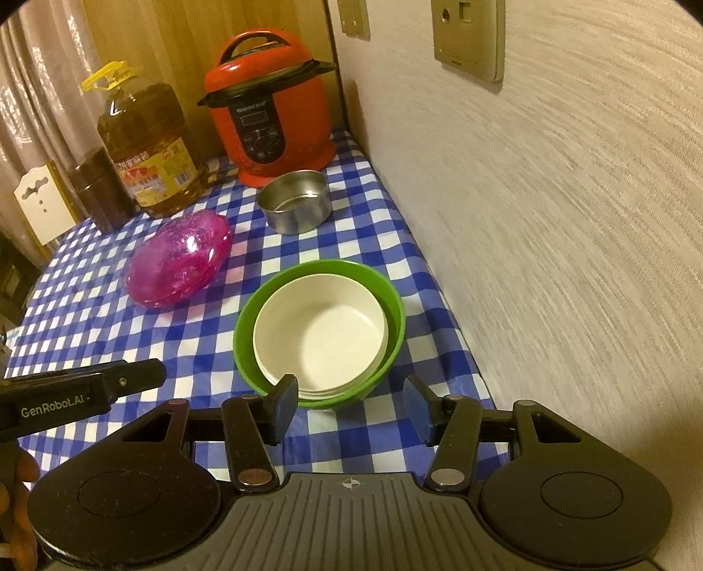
The brown canister at (101, 190) vs point (504, 272): is the first one nearer the camera? Answer "can't see it" if you can't see it. -> no
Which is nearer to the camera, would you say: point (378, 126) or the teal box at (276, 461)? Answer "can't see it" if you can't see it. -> can't see it
is the oil bottle at (146, 149) closer than 90 centimeters to the camera
Answer "can't see it" if you can't see it. -> yes
Give a pixel on a white bowl, and its distance along the optical axis in centimeters. Answer "can't see it" if you can't see it. -> (320, 336), 32.8 centimeters
At which pixel can you see the red pressure cooker, and how far away, in centimeters? Answer "can't see it" if you can't see it. -> (268, 110), 44.5 centimeters
Which is farther out, point (593, 286) or point (407, 238)? -> point (407, 238)
